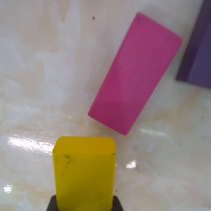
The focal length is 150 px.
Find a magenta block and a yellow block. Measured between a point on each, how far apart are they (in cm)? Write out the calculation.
Magenta block: at (134, 74), depth ≈ 8.8 cm
Yellow block: at (84, 169), depth ≈ 6.8 cm
Gap across the image ≈ 5.4 cm
Depth gap = 8.8 - 6.8 = 2.0 cm
Straight-line distance = sqrt(gap across the image^2 + depth gap^2) = sqrt(5.4^2 + 2.0^2) = 5.8 cm
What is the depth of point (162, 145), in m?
0.113
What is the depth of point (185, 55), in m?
0.093
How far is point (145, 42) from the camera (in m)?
0.083
